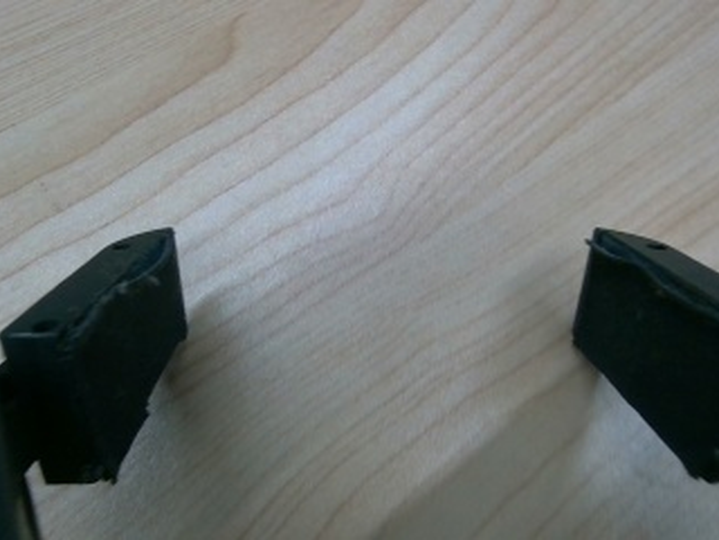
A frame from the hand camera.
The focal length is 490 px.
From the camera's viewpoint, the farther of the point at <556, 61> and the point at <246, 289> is the point at <556, 61>.
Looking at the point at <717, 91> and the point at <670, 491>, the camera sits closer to the point at <670, 491>.
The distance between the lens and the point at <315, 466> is 8.9cm.
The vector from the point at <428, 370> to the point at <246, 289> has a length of 4.1cm.
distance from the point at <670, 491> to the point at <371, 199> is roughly 8.1cm
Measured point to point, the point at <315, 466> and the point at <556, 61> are 11.8cm apart.
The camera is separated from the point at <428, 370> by 9.6cm.
